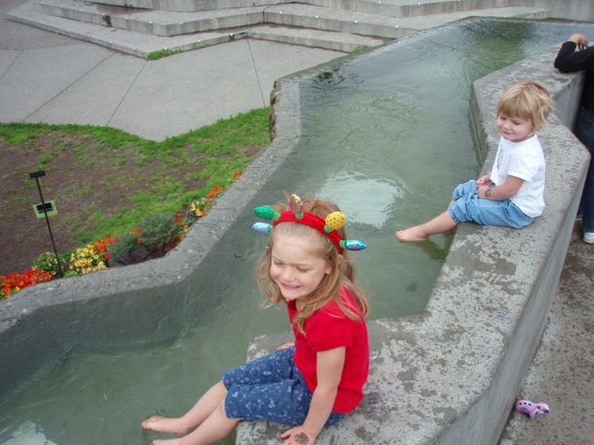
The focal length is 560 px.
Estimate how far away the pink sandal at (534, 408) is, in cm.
312.1
